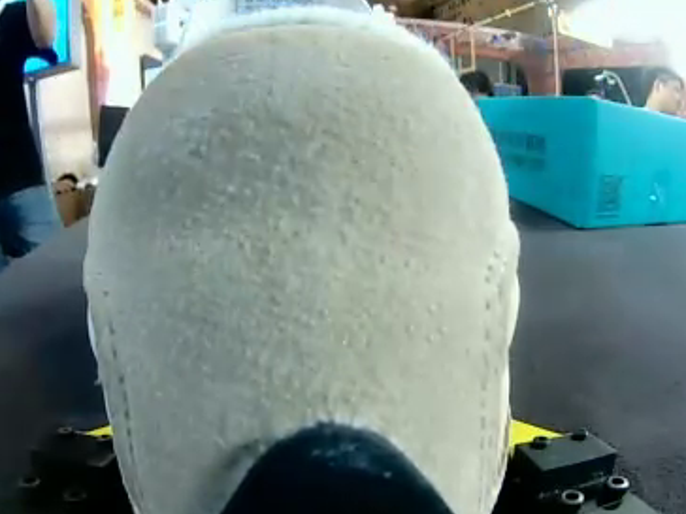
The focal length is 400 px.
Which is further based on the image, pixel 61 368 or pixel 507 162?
pixel 507 162

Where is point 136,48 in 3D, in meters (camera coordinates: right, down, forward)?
(-2.719, -2.841, 4.255)

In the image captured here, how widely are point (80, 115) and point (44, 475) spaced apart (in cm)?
457.3

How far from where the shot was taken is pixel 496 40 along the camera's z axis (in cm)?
541.9

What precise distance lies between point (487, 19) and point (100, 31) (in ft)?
18.41

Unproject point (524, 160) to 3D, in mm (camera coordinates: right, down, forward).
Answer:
(234, -124, 462)

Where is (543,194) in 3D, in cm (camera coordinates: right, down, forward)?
(24.3, -7.6, 43.2)

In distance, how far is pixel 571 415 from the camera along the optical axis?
5.37 inches

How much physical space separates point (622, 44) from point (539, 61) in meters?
1.44

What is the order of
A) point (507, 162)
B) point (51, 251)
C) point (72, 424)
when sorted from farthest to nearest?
1. point (507, 162)
2. point (51, 251)
3. point (72, 424)

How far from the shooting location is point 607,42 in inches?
165.60

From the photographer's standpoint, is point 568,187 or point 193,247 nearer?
point 193,247

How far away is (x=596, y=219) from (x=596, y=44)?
612.1cm

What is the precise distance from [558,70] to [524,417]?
6.45m

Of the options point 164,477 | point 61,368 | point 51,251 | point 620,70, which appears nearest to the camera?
point 164,477

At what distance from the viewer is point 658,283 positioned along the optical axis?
0.24 meters

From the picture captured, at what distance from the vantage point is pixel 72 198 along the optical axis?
159.8 cm

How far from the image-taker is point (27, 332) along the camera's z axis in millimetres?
208

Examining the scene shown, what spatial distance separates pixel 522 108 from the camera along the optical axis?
1.473 feet

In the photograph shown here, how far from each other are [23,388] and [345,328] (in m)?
0.21

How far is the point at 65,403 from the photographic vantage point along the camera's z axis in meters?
0.15

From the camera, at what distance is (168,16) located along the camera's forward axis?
1116 millimetres

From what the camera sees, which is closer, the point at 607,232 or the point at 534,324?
the point at 534,324
